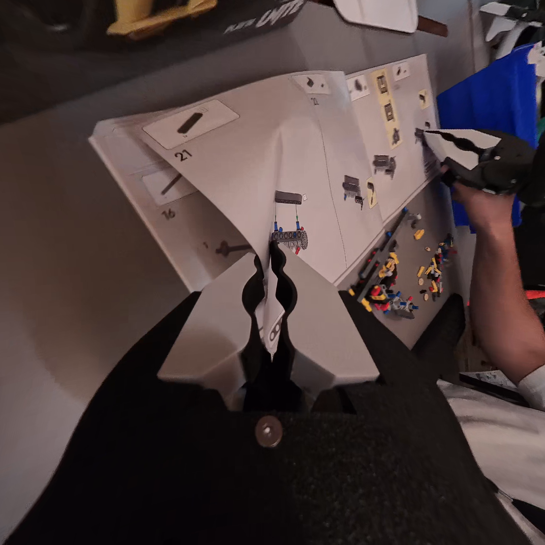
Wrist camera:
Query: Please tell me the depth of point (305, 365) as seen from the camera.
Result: ~0.069 metres.
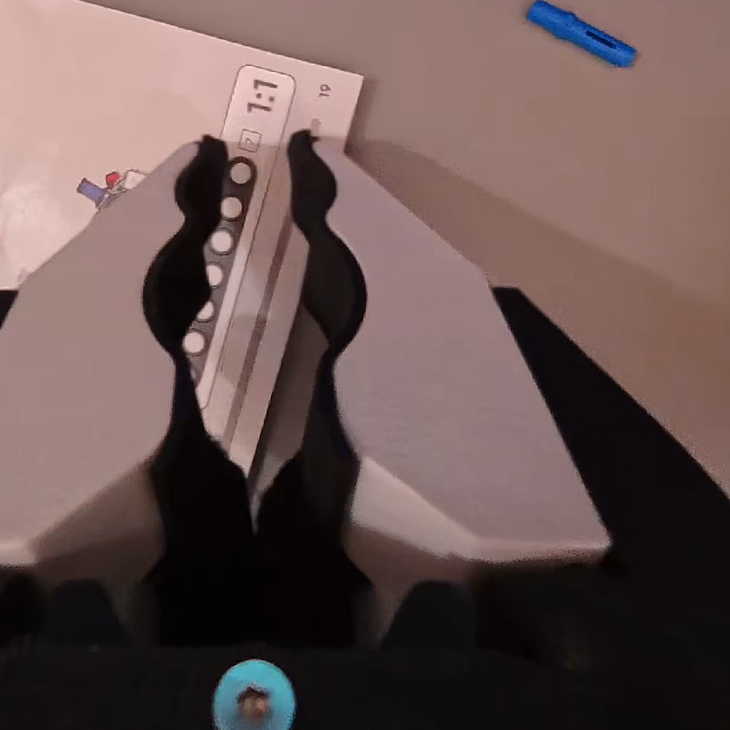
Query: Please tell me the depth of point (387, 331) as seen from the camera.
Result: ~0.091 metres.
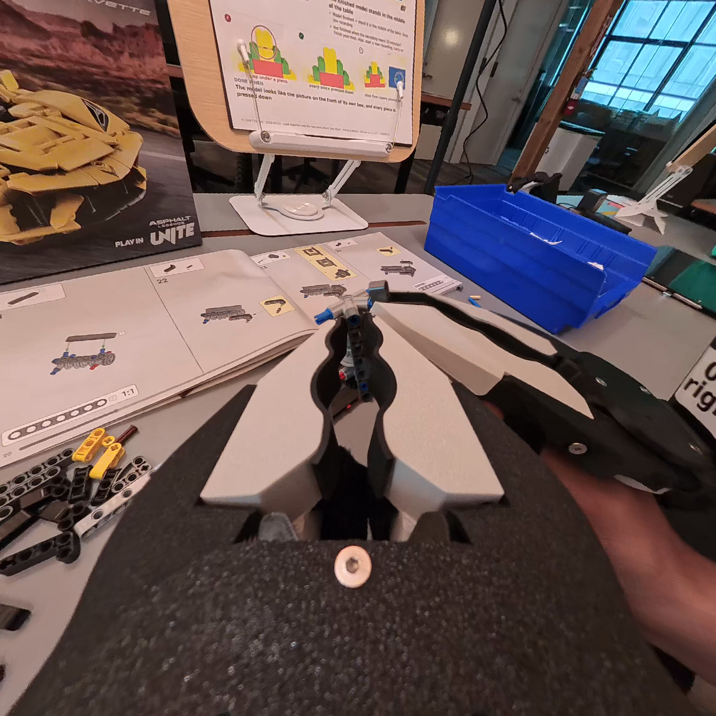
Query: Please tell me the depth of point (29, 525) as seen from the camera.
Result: ~0.173 metres.
